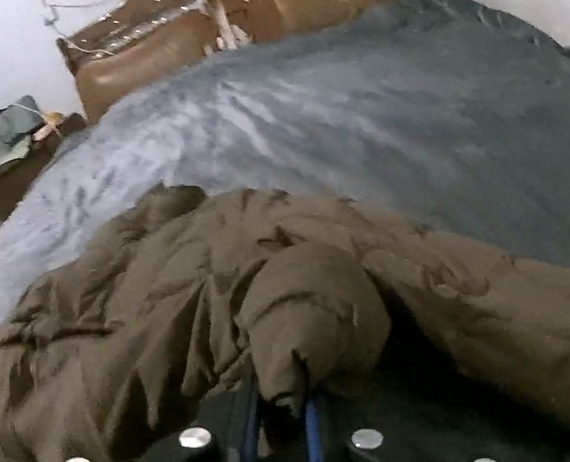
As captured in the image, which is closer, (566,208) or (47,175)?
(566,208)

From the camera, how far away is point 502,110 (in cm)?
60.7

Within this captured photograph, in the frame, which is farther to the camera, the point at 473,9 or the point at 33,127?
the point at 33,127

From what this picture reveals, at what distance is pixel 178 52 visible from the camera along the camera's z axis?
168.0 centimetres

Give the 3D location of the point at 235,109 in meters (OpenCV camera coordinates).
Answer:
(-0.143, -0.359, 1.095)

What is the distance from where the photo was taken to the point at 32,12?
5.196 ft

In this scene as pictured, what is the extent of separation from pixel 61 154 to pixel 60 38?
2.477 ft

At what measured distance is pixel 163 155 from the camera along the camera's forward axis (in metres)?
1.023

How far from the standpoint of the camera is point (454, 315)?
0.183 m

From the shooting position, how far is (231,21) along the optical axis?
1.649m

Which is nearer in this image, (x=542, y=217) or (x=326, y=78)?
(x=542, y=217)

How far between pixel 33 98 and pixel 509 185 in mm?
2417

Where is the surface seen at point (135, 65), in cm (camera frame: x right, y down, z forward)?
(-74.5, -84.8, 172.4)

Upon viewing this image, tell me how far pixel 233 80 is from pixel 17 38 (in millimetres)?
1509

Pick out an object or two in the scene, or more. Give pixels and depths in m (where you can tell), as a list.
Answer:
- low nightstand (24, 170): 1.696 m
- crumpled brown padded coat (153, 316)
- wide bed (402, 113): 0.724 m

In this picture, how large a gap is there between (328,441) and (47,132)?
7.166ft

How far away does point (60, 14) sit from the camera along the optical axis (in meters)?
1.630

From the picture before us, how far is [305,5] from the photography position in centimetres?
157.5
